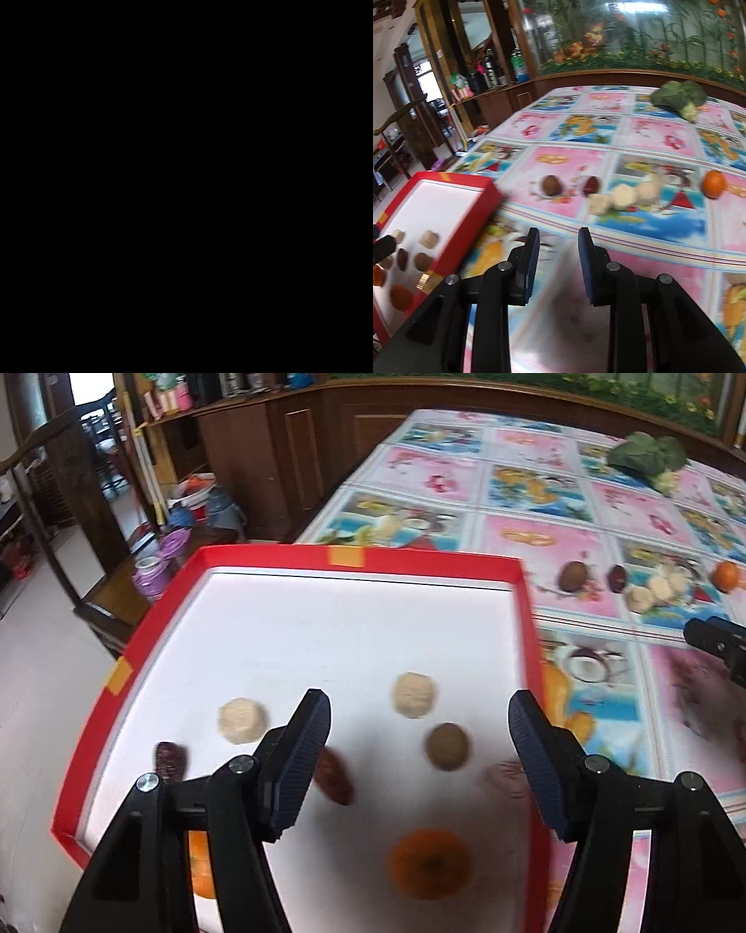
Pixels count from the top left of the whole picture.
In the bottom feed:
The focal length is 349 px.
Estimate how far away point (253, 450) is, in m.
1.28
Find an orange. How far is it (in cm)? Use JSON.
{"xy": [431, 864], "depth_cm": 10.4}
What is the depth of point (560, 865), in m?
0.12
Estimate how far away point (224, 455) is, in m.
1.32
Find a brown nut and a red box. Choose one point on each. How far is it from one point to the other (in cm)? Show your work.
Brown nut: at (447, 747), depth ≈ 14.8 cm
Red box: at (523, 609), depth ≈ 21.2 cm
Gap in the image plane ≈ 8.0 cm
Depth gap = 21.2 - 14.8 = 6.4 cm
Total distance = sqrt(gap in the image plane^2 + depth gap^2) = sqrt(8.0^2 + 6.4^2) = 10.2 cm
